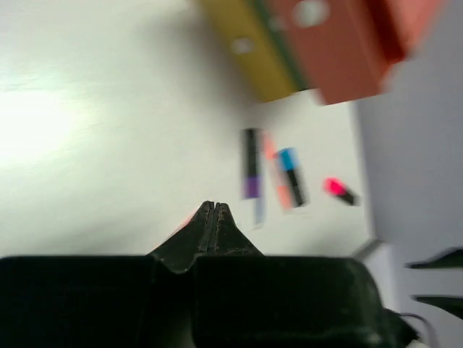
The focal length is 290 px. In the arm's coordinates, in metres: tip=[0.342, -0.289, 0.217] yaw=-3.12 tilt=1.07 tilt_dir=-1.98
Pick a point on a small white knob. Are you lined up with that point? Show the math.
Small white knob: pixel (309, 12)
Going straight down, the gripper lands at: (109, 198)
Gap right in the image ≈ 0.115 m
Gap up in the image ≈ 0.163 m
Image right, in the arm's axes = (cos(yaw), sin(yaw)) = (cos(-3.12), sin(-3.12)) = (-1.000, -0.022)
Image up, in the arm's axes = (-sin(yaw), cos(yaw)) = (0.022, -1.000)
Move = gap right * image right + gap up * image up = 0.115 * (-1.000, -0.022) + 0.163 * (0.022, -1.000) = (-0.111, -0.166) m
Goal = tip + move = (0.342, -0.289) + (-0.111, -0.166) = (0.231, -0.455) m
Length of the move = sqrt((-0.111)^2 + (-0.166)^2) = 0.200 m
Lined up (within 0.02 m)? 0.200 >= 0.02, so no
